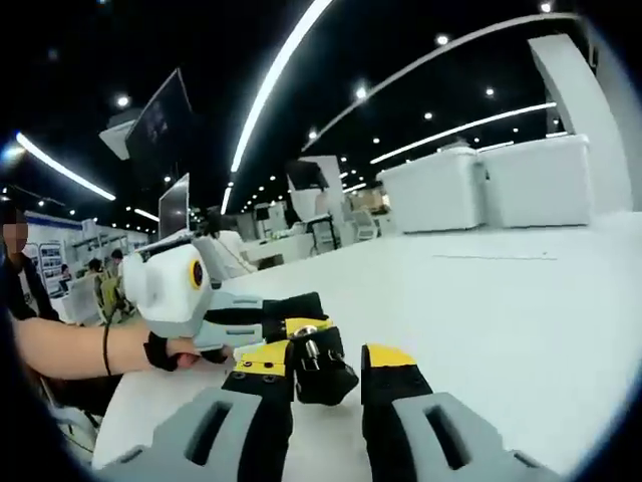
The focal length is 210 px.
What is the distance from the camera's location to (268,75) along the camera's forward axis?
68.14 inches

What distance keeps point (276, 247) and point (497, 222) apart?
1993mm

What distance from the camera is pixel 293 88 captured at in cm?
245.9

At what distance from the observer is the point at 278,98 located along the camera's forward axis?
2616 mm

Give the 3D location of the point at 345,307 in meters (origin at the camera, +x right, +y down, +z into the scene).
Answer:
(0.020, 0.089, 0.275)

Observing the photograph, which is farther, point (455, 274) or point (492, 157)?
point (492, 157)

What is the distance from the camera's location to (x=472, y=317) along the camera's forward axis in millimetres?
166

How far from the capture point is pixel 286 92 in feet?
8.259

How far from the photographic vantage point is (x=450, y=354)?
0.425ft

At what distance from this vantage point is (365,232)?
3.329m

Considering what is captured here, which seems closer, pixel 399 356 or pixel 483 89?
pixel 399 356

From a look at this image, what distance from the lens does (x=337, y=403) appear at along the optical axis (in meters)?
0.102

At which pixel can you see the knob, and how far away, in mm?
[323, 370], 99 mm

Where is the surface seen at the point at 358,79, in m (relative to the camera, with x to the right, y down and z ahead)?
(0.406, -2.378, 2.430)

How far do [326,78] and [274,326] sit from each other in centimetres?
321.3

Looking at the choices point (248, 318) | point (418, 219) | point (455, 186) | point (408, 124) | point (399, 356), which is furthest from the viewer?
point (408, 124)

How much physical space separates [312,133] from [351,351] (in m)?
4.332

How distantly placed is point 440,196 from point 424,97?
3437 millimetres
